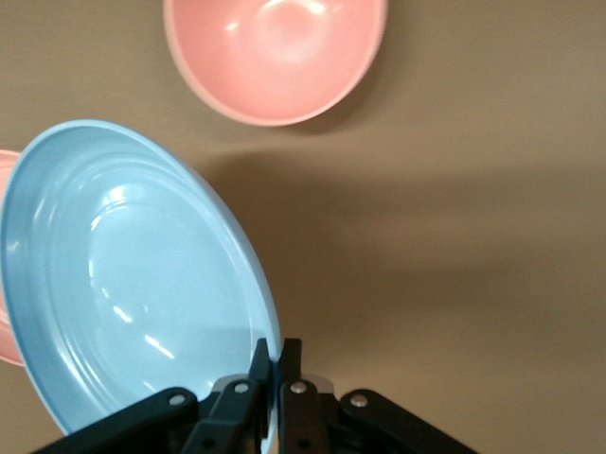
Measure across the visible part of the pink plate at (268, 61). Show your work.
True size ~ 12.6 cm
Opposite edges: (175, 62), (370, 62)
Size in pixels = 370 - 175 = 195 px
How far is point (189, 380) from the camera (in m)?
0.201
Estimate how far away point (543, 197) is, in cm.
27.8
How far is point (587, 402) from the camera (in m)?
0.312
